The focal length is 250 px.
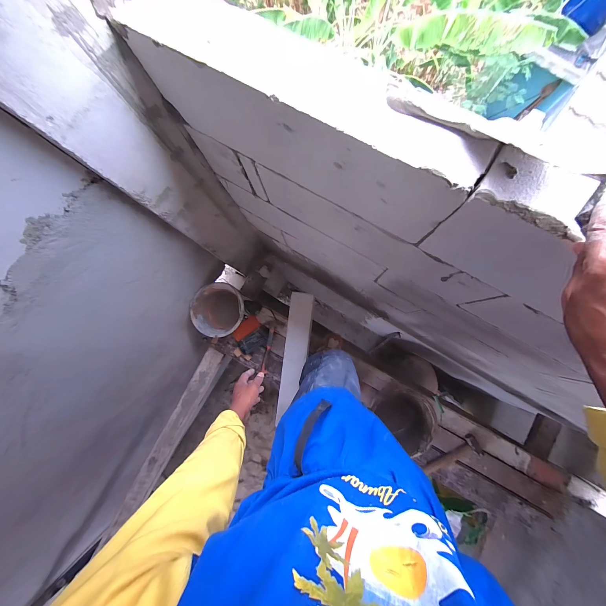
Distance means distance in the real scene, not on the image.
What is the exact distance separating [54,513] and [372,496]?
5.274ft

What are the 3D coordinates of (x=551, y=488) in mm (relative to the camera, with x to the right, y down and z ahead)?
(1157, 861, 1183)

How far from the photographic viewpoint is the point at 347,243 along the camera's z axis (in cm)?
73.0

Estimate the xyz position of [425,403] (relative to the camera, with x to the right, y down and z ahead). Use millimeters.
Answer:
(534, 441, 1114)

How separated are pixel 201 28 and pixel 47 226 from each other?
0.477m

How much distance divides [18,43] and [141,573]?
2.040ft

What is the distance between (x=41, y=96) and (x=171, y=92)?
0.210 m

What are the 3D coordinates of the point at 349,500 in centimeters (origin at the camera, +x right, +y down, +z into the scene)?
(5.6, 23.8, 30.7)

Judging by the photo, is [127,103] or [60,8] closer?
[60,8]

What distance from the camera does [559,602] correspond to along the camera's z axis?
116.5 cm

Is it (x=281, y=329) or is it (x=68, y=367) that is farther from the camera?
(x=281, y=329)

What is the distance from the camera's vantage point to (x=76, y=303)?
692mm

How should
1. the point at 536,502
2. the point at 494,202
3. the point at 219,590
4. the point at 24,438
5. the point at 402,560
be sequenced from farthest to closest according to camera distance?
the point at 536,502
the point at 24,438
the point at 494,202
the point at 402,560
the point at 219,590

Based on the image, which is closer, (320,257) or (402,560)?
(402,560)

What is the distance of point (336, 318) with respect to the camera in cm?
252.7

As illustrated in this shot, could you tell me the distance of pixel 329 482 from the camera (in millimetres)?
326

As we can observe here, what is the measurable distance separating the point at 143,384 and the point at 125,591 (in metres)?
1.245

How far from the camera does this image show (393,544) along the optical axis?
252 millimetres

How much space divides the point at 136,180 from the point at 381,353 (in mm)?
2386

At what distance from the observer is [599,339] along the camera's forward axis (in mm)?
234

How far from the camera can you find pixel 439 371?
7.669ft

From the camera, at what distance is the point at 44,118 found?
393 mm

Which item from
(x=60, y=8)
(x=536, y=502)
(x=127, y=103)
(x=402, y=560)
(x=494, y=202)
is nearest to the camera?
(x=402, y=560)
